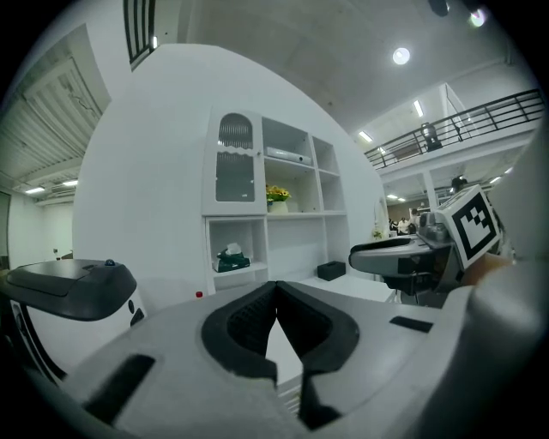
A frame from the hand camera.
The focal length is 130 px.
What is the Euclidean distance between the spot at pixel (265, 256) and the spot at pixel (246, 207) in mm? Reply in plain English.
About 261 millimeters.
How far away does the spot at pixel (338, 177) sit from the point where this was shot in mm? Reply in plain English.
973 millimeters, roughly.
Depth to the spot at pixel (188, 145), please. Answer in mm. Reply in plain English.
That's 696 millimeters.
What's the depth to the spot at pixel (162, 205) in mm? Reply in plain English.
Somewhere near 607 millimeters.
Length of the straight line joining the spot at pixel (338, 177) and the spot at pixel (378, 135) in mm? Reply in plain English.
Approximately 4880 millimeters.
